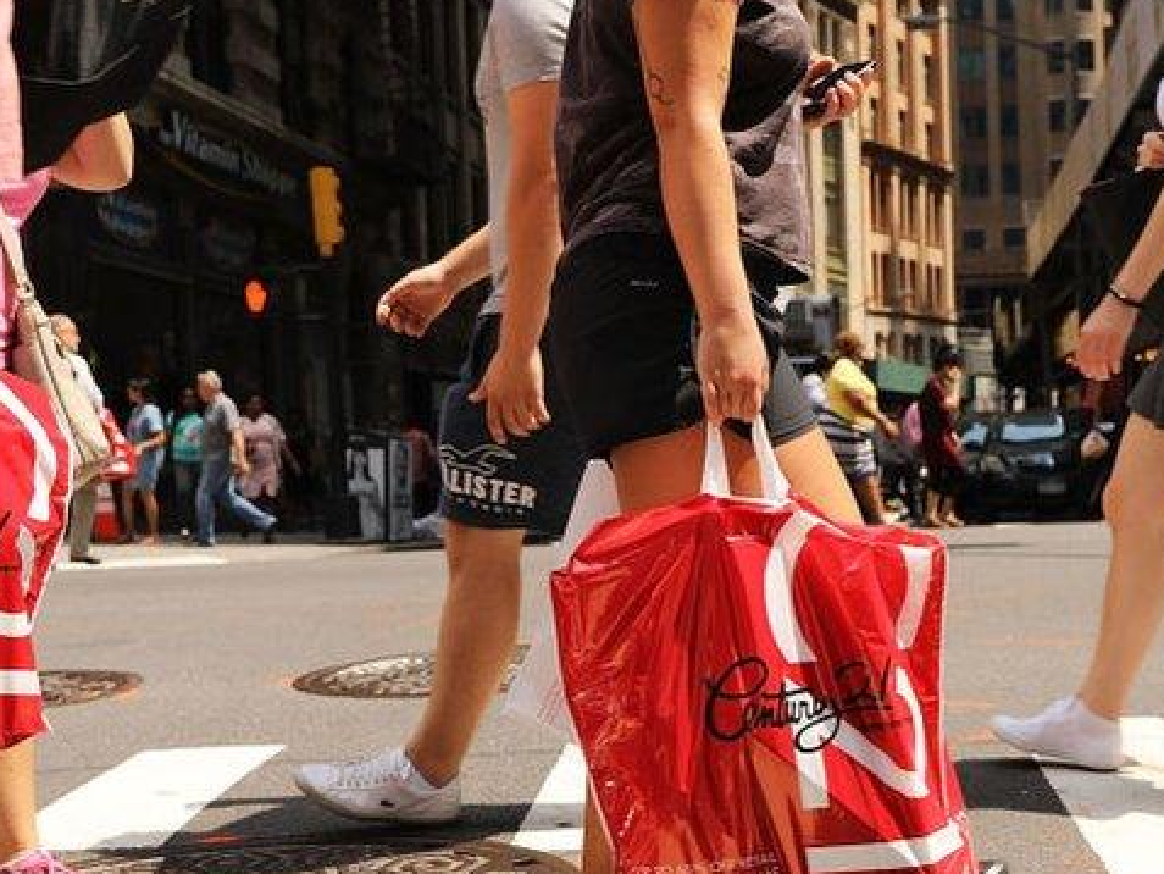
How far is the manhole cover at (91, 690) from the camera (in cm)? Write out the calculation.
Opposite edges: (41, 690), (142, 683)
Real size ≈ 38.2 cm
Size in the image = √((142 - 41)² + (690 - 683)²) = 101 px
Focal length ≈ 2010 px
Depth = focal length × real size / size in the image = 2010 × 38.2 / 101 = 760.2 cm
